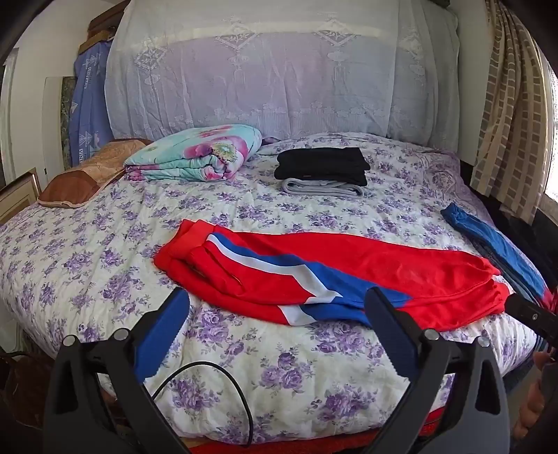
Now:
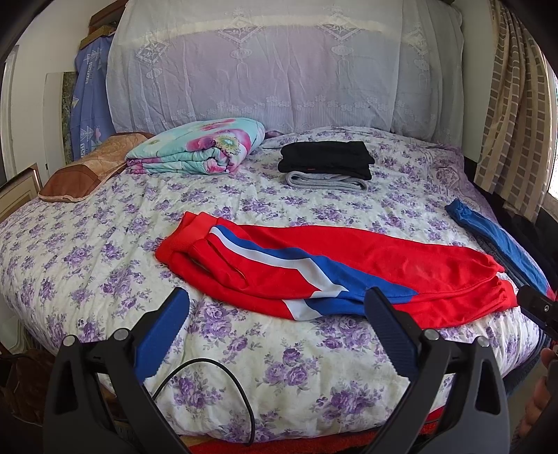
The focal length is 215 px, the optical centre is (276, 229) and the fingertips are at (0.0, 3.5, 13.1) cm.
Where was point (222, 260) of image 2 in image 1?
[219, 267]
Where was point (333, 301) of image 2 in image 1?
[328, 307]
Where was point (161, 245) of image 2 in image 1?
[159, 252]
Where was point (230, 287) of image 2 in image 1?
[226, 293]
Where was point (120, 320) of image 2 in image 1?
[120, 325]
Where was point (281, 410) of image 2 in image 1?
[277, 412]
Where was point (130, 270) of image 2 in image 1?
[130, 276]
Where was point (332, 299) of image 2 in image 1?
[326, 305]
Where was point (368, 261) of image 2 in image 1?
[362, 267]
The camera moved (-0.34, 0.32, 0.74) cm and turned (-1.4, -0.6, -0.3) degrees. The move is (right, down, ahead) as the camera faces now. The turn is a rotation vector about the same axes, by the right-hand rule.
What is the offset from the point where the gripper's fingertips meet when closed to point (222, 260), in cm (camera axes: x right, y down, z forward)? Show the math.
Same point in image 1: (219, 267)
Lens distortion: small
With the camera's turn undone = (219, 267) rotated by (1.4, 0.6, 0.3) degrees = (221, 261)
Shift in x = 221 - 222 = -1 px, too small to triangulate
Depth: about 28.5 cm
Right of the camera: about -7.4 cm
Down from the camera: about 4.2 cm
From the fingertips = (right, down, depth) - fingertips = (-7.4, 4.2, 28.5) - (0.0, 3.5, 13.1) = (-7.4, 0.7, 15.4) cm
Would closing now pinch that exact spot? no
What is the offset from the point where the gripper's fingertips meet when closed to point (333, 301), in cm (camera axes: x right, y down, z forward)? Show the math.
Same point in image 1: (328, 307)
Lens distortion: small
With the camera's turn undone = (328, 307) rotated by (1.4, 0.6, 0.3) degrees = (330, 302)
Shift in x = 330 - 333 = -3 px, too small to triangulate
Depth: about 23.7 cm
Right of the camera: about 6.7 cm
Down from the camera: about 8.5 cm
From the fingertips = (right, down, depth) - fingertips = (6.7, 8.5, 23.7) - (0.0, 3.5, 13.1) = (6.7, 5.0, 10.6) cm
Would closing now pinch that exact spot? no
